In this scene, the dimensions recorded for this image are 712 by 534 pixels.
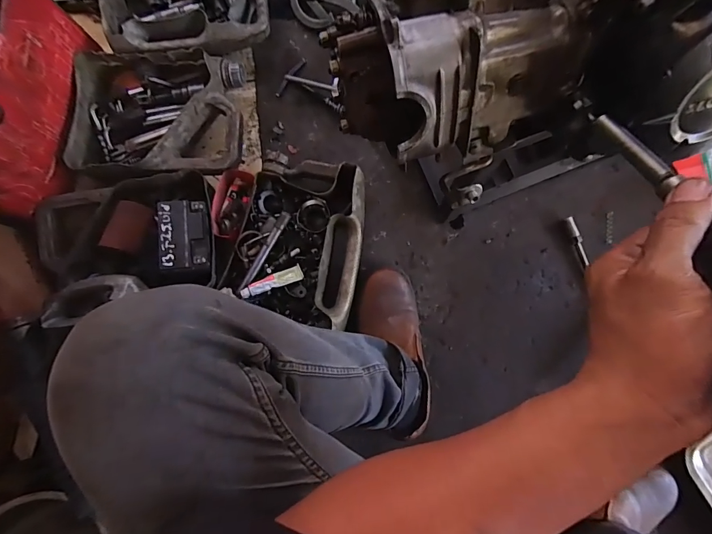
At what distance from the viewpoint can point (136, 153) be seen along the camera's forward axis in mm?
694

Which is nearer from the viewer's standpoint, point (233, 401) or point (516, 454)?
point (516, 454)

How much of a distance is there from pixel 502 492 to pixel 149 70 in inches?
32.32

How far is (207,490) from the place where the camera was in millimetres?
244

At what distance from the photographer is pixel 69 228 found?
2.203 feet

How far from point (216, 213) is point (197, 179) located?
0.068m

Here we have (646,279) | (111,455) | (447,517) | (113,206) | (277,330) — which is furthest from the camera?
(113,206)

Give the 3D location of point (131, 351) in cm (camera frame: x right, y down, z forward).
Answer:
(-13.8, 5.1, 23.3)

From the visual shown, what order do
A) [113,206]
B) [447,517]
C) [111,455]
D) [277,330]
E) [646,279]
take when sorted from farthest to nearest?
[113,206] > [277,330] > [111,455] > [447,517] > [646,279]

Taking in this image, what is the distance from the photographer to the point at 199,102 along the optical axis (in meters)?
0.667

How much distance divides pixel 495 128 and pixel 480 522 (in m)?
0.285

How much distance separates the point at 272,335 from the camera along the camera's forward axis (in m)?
0.324

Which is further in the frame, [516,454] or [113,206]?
[113,206]

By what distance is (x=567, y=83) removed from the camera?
0.295 meters

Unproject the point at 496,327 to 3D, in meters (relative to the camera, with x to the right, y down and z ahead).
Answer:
(0.251, 0.109, 0.675)

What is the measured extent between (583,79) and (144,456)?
398 millimetres

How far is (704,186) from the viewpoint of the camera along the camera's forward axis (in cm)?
20.0

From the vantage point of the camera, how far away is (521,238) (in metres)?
0.687

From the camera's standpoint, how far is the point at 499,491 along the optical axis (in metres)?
0.200

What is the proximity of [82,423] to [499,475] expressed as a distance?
248mm

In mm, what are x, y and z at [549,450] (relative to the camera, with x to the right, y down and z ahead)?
(101, 96, 198)

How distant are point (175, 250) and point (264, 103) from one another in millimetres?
357

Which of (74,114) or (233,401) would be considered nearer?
(233,401)
